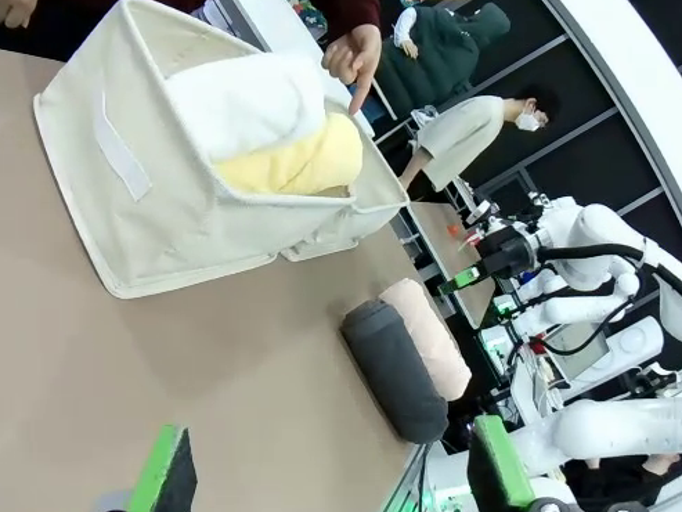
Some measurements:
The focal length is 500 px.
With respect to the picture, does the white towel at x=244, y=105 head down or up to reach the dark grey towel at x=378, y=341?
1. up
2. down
2
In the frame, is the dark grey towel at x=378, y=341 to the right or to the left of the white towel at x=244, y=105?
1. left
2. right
2
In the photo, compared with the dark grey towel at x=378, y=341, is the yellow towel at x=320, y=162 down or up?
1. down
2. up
2
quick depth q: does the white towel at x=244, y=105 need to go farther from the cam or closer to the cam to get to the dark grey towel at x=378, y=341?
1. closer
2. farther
2
